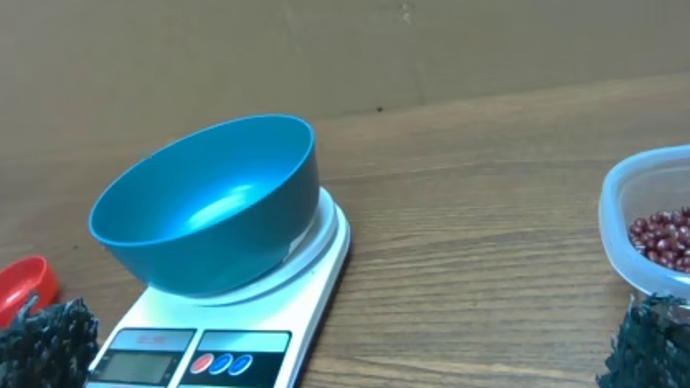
The gripper-frame move from the fingertips to the white scale located at (200, 360) is 0.101 m left, 0.198 m down and 0.176 m forward.
As far as I can tell, the blue bowl located at (225, 195) is 0.466 m from the camera.
For alignment with the blue bowl located at (225, 195), the direction of travel is left.
